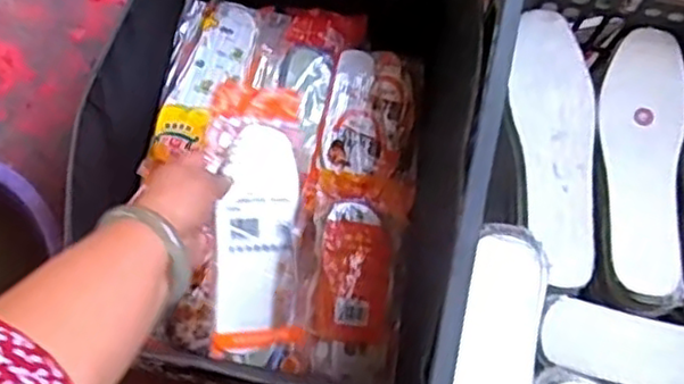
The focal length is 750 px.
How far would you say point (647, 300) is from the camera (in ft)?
2.034

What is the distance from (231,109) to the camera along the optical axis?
0.619 metres

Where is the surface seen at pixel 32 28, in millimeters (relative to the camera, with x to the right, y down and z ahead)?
(-367, -194, 852)

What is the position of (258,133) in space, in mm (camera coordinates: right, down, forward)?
(-70, -49, 627)

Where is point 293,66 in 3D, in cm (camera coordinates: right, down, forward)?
(-5.4, -13.7, 80.9)

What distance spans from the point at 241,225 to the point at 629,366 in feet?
1.056

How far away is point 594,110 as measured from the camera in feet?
2.203

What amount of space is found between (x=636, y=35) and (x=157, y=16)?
1.473ft

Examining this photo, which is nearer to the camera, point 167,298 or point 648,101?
point 167,298

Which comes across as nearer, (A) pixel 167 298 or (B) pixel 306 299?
(A) pixel 167 298

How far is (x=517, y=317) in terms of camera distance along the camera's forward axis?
0.554 m

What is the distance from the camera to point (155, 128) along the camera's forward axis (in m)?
0.760

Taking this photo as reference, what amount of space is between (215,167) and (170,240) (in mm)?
124

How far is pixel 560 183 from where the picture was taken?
0.650 metres

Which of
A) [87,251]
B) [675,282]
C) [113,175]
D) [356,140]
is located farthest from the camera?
[356,140]

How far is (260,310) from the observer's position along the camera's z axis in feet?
2.082

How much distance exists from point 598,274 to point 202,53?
44.3 cm

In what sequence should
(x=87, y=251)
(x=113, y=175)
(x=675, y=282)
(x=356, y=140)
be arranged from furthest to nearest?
(x=356, y=140), (x=113, y=175), (x=675, y=282), (x=87, y=251)

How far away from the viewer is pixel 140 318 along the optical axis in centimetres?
45.7

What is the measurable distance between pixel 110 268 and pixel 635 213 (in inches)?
16.95

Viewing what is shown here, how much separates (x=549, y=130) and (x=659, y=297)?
0.521 feet

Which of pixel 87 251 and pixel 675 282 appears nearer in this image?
pixel 87 251

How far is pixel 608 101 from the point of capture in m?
0.672
